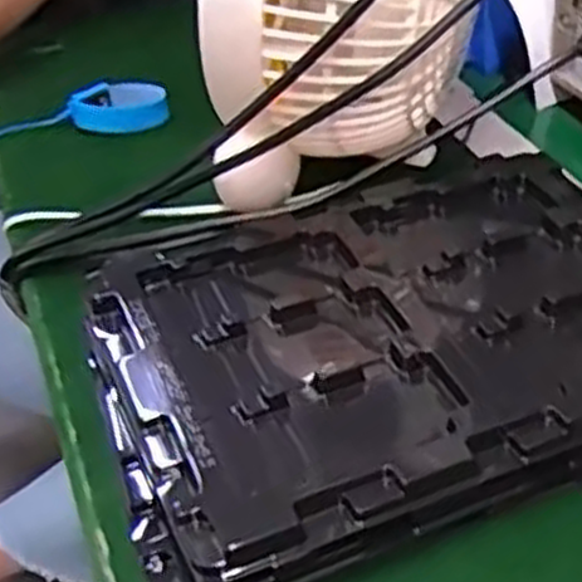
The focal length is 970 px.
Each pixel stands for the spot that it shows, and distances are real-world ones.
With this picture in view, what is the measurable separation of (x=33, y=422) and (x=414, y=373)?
4.069 feet

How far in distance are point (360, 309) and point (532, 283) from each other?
0.10 metres

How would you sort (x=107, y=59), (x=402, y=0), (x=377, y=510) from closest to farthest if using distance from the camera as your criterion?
(x=377, y=510) → (x=402, y=0) → (x=107, y=59)

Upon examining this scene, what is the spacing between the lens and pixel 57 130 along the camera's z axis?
745 millimetres

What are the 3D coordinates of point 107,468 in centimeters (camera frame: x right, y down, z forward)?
(-8.1, 7.9, 43.6)

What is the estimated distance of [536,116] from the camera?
0.71m

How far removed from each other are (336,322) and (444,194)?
12.2cm

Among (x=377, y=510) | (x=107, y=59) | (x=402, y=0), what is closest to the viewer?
(x=377, y=510)

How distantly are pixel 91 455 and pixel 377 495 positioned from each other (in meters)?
0.14

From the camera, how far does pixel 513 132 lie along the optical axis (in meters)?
0.69

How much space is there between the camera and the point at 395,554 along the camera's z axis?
1.242 feet

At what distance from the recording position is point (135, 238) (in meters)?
0.57

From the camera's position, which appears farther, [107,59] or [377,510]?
[107,59]

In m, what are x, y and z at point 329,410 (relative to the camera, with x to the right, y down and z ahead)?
(0.018, 0.054, 0.432)

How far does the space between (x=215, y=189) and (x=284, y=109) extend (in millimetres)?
64

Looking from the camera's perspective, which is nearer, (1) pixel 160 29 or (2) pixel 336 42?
(2) pixel 336 42

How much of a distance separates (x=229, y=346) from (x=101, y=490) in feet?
0.31

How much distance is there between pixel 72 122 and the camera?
2.424 feet

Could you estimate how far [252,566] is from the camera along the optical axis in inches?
14.18

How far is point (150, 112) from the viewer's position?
73.1cm

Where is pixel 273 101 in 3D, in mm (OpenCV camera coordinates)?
(-8, -102, 536)

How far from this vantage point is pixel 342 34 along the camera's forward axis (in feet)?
1.71
